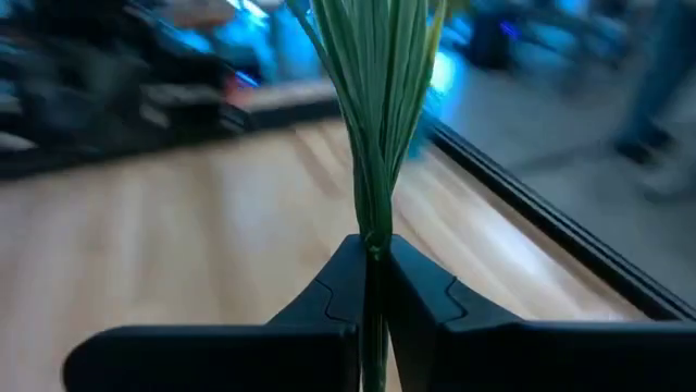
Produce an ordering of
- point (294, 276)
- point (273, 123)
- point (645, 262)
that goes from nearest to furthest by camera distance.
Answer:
point (294, 276)
point (273, 123)
point (645, 262)

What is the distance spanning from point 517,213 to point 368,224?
1.238 ft

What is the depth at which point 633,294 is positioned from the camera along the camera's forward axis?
32.3 cm

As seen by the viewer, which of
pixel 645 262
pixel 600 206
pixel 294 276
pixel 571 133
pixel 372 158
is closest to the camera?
pixel 372 158

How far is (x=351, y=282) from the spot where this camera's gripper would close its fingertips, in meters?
0.04

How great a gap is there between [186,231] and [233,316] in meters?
0.13

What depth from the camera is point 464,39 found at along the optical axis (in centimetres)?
334.1

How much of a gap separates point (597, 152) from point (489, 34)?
4.994 feet

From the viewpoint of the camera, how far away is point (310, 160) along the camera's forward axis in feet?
1.69

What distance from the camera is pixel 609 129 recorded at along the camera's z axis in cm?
237.3

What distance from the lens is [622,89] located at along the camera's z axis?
2.90 metres

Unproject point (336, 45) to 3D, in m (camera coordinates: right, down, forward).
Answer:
(-0.003, -0.038, 0.091)

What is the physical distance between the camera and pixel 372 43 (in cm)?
9.1

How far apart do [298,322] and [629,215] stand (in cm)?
212.3

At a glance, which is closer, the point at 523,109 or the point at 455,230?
the point at 455,230

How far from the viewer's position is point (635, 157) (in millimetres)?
2087

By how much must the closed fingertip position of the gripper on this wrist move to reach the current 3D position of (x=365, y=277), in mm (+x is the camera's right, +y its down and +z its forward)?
(-6, 0, -30)

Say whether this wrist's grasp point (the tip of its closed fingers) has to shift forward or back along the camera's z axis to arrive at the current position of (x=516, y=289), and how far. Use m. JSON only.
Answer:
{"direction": "forward", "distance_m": 0.226}

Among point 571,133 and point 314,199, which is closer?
point 314,199

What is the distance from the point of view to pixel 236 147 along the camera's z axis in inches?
21.49

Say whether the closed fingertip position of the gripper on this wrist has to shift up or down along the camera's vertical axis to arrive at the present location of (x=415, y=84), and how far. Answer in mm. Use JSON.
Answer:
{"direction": "up", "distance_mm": 48}

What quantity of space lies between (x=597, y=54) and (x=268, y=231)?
361.7cm

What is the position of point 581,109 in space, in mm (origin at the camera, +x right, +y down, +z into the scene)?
(1752, -616, 2622)

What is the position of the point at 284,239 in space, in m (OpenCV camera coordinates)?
(-0.068, 0.051, 0.390)

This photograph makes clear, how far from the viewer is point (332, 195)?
0.45 meters

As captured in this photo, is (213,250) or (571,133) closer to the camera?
(213,250)

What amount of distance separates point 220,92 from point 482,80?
3221 millimetres
